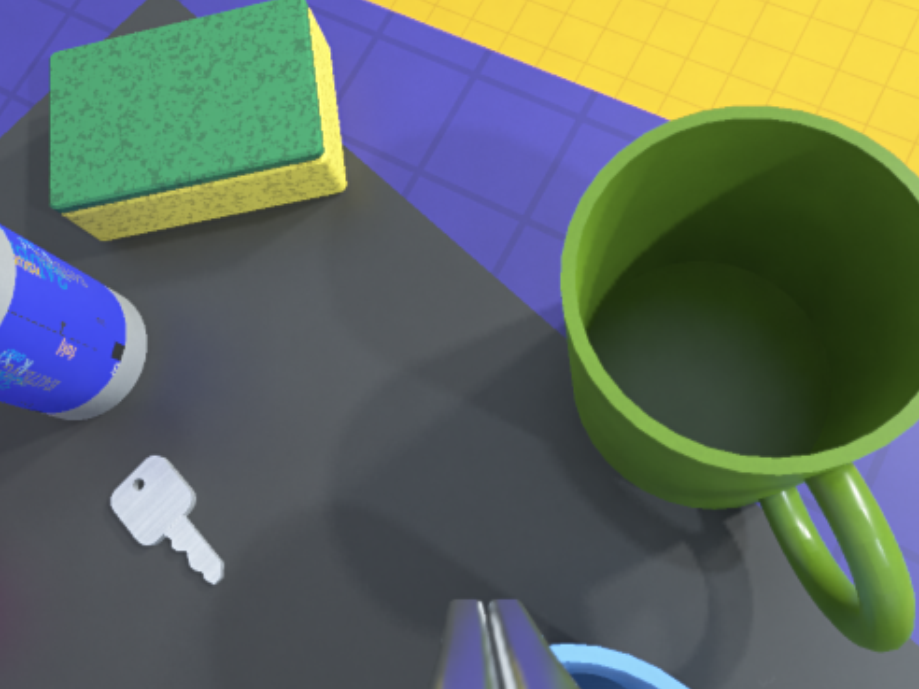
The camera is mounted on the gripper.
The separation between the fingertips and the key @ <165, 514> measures 17.6 centimetres.
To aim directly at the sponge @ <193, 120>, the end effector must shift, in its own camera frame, up.
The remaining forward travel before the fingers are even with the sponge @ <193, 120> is 16.6 centimetres.
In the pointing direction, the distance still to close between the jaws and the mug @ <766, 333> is 13.7 centimetres.
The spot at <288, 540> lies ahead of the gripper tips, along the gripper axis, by 14.3 centimetres.
